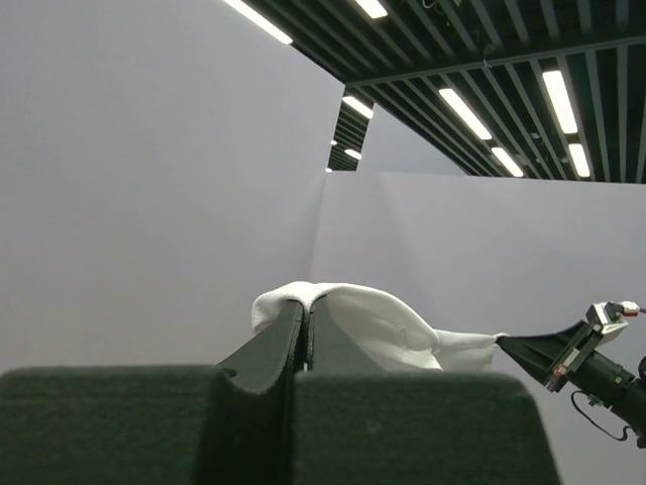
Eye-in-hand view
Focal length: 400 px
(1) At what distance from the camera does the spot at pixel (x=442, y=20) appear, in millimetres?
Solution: Approx. 2906 millimetres.
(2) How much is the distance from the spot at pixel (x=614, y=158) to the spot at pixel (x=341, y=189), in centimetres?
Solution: Approx. 395 centimetres.
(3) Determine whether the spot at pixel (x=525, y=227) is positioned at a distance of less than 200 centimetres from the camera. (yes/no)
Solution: Yes.
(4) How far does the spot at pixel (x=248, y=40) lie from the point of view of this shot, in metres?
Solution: Approx. 0.92 metres.
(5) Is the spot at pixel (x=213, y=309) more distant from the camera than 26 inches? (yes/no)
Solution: Yes.
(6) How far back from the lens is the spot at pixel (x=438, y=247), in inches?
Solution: Approx. 39 inches.
